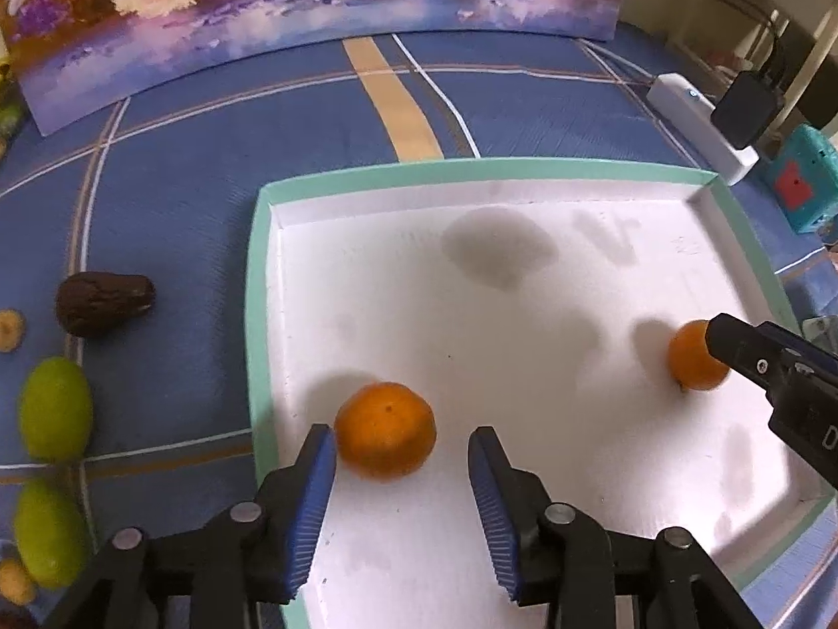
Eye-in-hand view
In a frame centered on the green fruit at (56, 398) with image x pointing right, is the x coordinate of the round orange tangerine at (385, 428) positive or negative?

Positive.

Would moving the gripper leftward in the image take it from the round orange tangerine at (385, 428) toward the green fruit at (56, 398)?

Yes.

